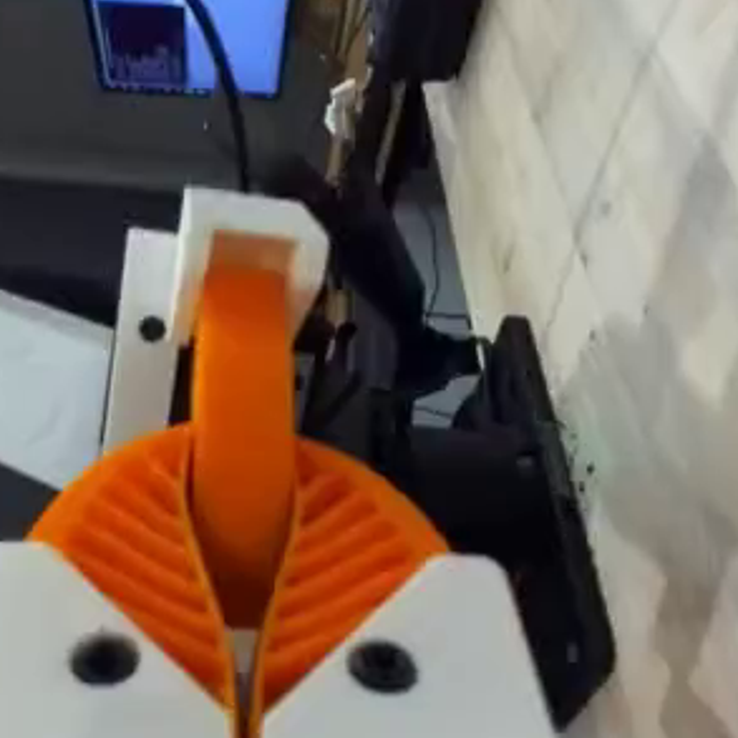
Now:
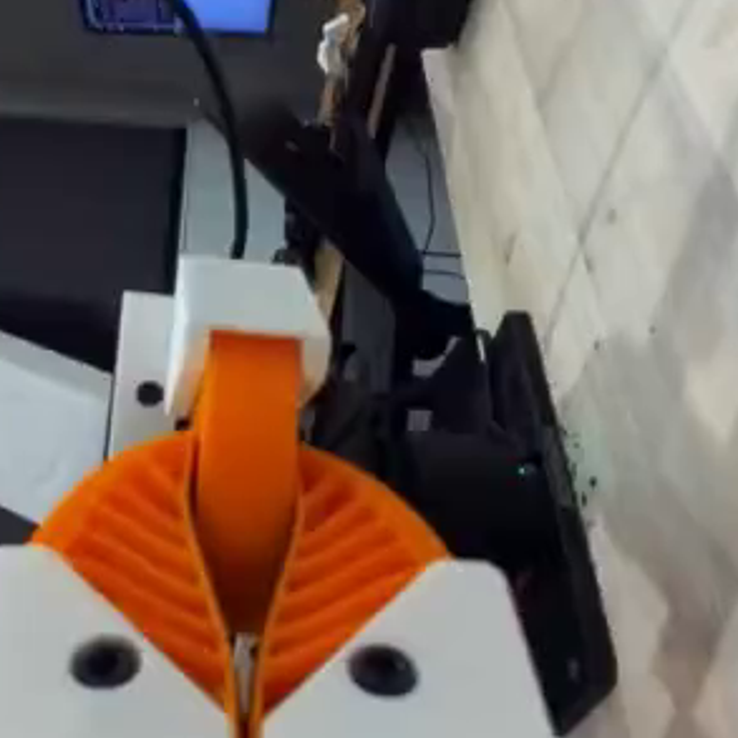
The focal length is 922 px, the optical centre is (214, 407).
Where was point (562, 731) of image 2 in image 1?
[562, 726]
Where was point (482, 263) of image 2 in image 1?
[482, 275]
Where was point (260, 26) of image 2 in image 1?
[270, 88]
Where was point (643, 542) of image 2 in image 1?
[639, 518]
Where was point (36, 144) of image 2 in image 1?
[49, 204]
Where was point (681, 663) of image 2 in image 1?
[677, 631]
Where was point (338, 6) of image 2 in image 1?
[345, 72]
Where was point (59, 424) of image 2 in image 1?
[61, 378]
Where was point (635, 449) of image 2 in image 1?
[631, 428]
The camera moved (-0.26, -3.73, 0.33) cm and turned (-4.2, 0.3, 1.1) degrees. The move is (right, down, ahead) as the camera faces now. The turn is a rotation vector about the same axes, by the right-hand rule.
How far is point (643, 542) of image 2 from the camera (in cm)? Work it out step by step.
Same point in image 1: (639, 518)
Lens distortion: small
Corrected for the turn = (639, 518) rotated by (4.2, -0.3, -1.1) degrees = (632, 442)
Shift in y = 442 - 542 = -100 px
Pixels from centre = 442 - 407 = 35 px
Depth = (focal length * move down - pixels from centre * move ahead) / shift = (922 * (-3.73) - 35 * 0.33) / (-100) = (-3439.06 - 11.55) / (-100) = -3450.61 / (-100) = 34.5 cm
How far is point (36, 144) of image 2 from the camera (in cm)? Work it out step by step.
Same point in image 1: (49, 204)
Lens distortion: small
Corrected for the turn = (49, 204) rotated by (4.2, -0.3, -1.1) degrees = (36, 135)
Shift in y = 135 - 144 = -9 px, too small to triangulate
Estimated depth ≈ 351.1 cm
